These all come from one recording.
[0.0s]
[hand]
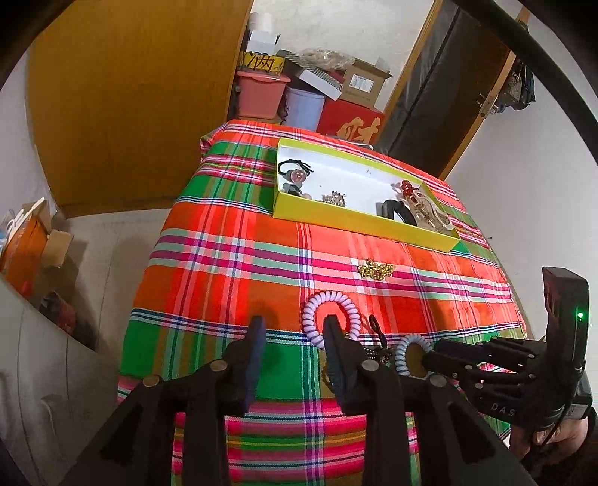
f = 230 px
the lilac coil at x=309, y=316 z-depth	18 cm
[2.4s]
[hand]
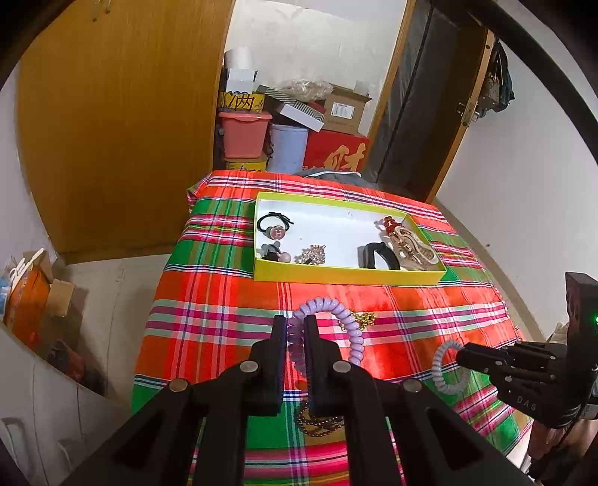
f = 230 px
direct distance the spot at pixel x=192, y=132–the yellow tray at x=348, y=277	64 cm
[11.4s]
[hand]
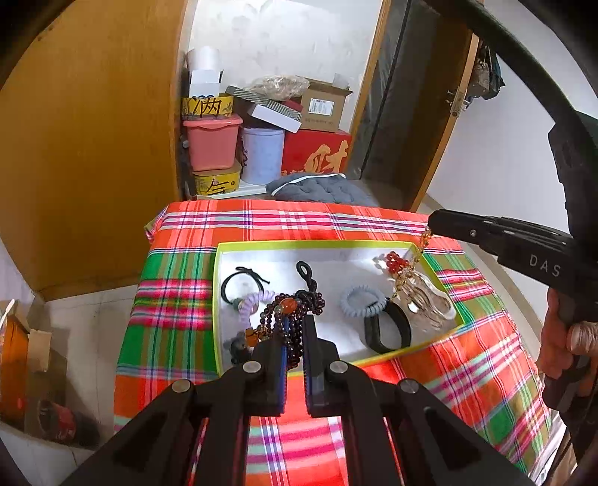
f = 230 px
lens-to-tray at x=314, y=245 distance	28 cm
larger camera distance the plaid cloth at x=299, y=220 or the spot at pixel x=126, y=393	the plaid cloth at x=299, y=220
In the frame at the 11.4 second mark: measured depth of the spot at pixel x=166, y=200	59 cm
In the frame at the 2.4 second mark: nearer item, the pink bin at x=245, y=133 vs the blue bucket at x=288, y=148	the pink bin
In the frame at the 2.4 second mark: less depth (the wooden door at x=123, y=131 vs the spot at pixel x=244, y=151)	the wooden door at x=123, y=131
